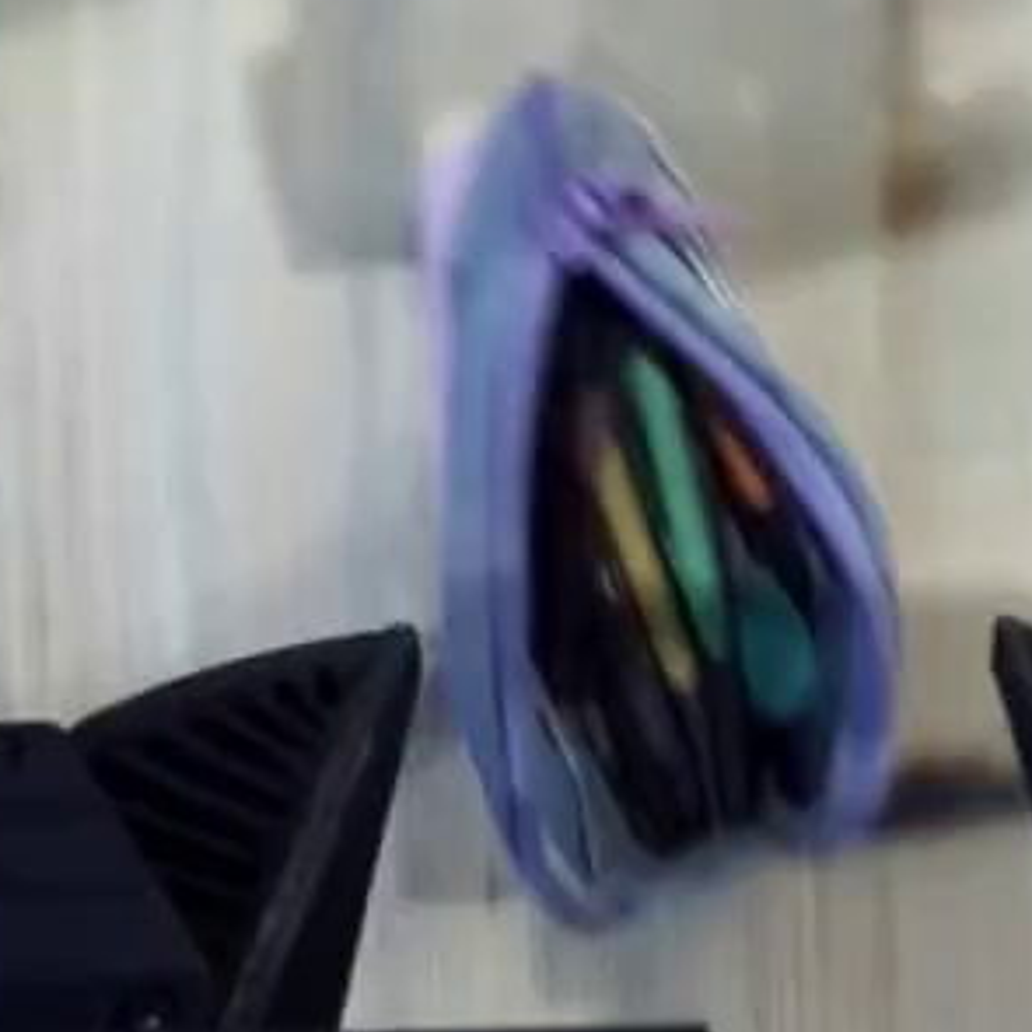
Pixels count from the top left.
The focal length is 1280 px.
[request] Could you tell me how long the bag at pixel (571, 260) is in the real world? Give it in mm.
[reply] About 202 mm, I think.
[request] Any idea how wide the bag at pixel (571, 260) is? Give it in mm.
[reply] 90 mm
